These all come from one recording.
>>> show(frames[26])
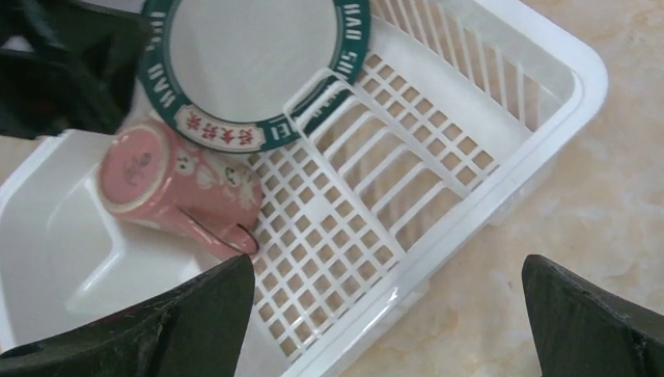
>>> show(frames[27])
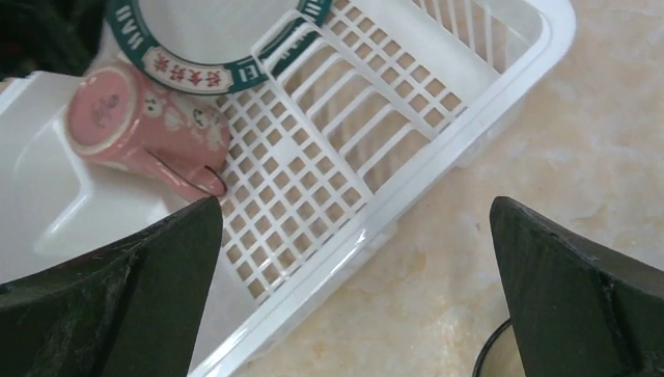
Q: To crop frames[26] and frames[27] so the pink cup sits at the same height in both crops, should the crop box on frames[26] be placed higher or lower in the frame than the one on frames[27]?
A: lower
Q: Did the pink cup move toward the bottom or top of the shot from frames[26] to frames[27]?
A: top
